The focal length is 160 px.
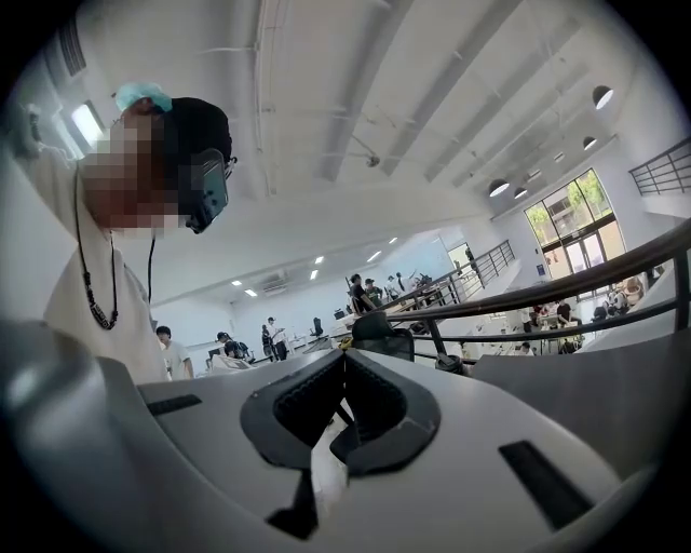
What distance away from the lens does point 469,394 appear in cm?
5.3

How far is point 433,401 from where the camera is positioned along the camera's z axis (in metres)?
0.055

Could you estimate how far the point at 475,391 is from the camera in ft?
0.173

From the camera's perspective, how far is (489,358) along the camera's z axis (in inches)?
17.64

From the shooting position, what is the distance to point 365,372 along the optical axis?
0.086m

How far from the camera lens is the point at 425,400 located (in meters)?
0.056

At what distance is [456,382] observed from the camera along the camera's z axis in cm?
6.2

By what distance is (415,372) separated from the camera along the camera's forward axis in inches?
3.05

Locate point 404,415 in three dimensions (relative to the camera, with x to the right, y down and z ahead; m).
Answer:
(0.023, 0.056, 0.053)

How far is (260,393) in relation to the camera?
6.0 cm
